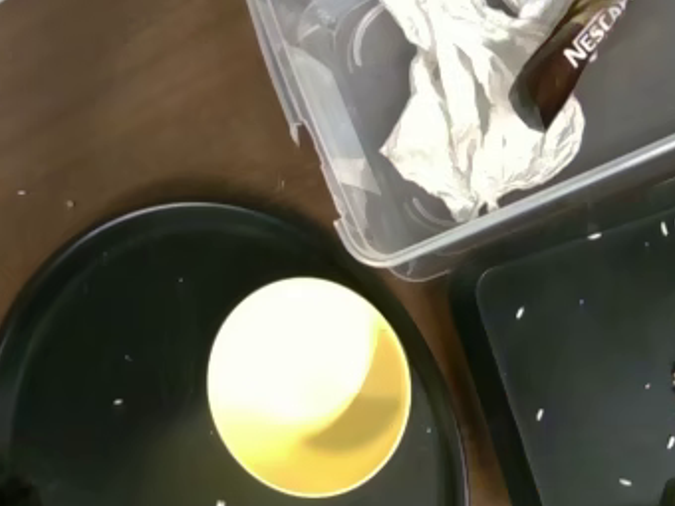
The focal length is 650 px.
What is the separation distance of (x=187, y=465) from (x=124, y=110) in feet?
0.835

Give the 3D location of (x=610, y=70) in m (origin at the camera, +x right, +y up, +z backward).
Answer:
(0.150, 0.100, -0.354)

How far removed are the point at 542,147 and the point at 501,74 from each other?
46mm

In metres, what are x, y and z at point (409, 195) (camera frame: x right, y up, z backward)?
(0.043, 0.034, -0.382)

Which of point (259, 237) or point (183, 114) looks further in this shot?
point (183, 114)

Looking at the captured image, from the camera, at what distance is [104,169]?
1.547ft

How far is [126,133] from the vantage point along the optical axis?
18.40 inches

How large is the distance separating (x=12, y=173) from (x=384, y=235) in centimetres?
32.3

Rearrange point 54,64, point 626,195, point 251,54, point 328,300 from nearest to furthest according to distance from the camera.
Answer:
point 626,195
point 328,300
point 251,54
point 54,64

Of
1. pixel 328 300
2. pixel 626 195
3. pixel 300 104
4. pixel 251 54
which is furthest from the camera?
pixel 251 54

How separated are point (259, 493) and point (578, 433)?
0.656 feet

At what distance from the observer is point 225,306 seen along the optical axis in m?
0.425

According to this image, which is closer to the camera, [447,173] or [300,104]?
[300,104]

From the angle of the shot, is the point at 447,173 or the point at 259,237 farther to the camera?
the point at 259,237

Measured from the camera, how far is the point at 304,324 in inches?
15.67

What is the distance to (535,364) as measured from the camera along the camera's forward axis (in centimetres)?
35.7

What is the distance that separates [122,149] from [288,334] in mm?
190

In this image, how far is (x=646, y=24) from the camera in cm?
34.9

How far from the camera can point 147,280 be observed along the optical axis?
0.447 m

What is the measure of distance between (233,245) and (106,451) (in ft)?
0.575

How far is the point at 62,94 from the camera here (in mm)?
490

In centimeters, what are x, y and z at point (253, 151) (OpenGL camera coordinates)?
(-5.6, 6.7, -43.1)

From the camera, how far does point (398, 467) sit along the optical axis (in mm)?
378
